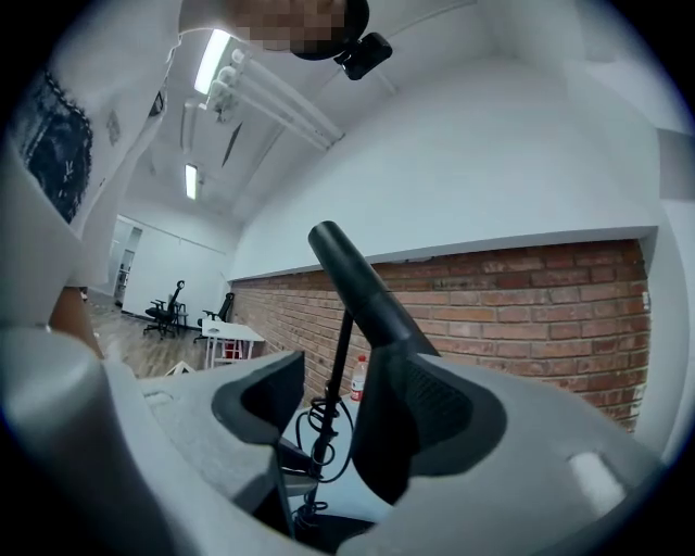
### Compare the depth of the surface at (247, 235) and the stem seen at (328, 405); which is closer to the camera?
stem seen at (328, 405)

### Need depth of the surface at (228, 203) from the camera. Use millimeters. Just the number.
2976

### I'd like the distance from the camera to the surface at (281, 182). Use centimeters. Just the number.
223.9

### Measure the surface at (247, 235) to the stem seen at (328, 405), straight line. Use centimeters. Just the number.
357.5

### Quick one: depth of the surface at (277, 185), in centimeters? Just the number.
240.0

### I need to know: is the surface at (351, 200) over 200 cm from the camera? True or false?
false

